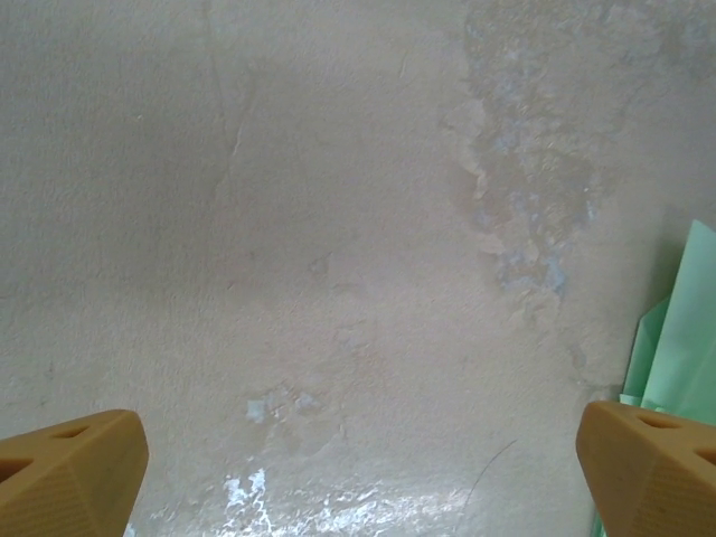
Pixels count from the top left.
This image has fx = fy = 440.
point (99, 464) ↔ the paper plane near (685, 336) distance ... 291 millimeters
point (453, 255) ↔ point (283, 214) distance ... 81 millimeters
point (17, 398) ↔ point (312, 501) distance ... 114 millimeters
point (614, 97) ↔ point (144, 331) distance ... 268 millimeters
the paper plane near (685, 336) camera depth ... 248 millimeters
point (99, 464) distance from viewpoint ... 80 millimeters
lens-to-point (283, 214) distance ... 179 millimeters
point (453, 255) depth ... 204 millimeters
